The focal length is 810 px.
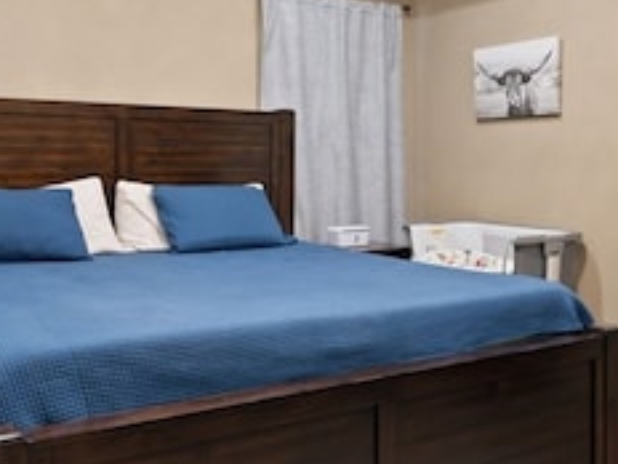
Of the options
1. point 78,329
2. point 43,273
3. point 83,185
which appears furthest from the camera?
point 83,185

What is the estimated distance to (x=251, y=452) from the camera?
1959 millimetres

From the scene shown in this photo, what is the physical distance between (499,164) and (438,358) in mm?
2434

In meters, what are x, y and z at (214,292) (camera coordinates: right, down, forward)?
(-0.30, 0.18, 2.59)

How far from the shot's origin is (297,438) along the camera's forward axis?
79.7 inches

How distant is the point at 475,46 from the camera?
183 inches

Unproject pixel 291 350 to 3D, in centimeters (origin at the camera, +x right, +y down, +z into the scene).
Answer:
(-4, 29, 206)

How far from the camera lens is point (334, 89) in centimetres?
470

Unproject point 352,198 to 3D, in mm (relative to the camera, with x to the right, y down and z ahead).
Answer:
(266, -210, 4797)

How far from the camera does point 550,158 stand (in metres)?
4.20

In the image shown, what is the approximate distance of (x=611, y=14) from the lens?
12.5 ft

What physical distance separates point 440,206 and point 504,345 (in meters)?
2.59

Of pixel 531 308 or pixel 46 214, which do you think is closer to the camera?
pixel 531 308

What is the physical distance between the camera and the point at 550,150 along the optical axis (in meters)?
4.20

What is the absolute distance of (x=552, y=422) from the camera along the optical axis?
8.20 feet

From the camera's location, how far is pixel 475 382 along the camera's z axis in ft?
7.59

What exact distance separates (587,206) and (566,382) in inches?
68.0

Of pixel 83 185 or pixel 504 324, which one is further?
pixel 83 185

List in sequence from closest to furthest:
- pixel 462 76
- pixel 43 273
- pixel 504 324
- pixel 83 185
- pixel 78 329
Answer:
pixel 78 329 → pixel 504 324 → pixel 43 273 → pixel 83 185 → pixel 462 76

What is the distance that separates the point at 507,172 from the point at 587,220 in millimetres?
579

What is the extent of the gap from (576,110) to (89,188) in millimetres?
2416

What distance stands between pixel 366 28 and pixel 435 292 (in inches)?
105

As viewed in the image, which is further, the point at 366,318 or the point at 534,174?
the point at 534,174
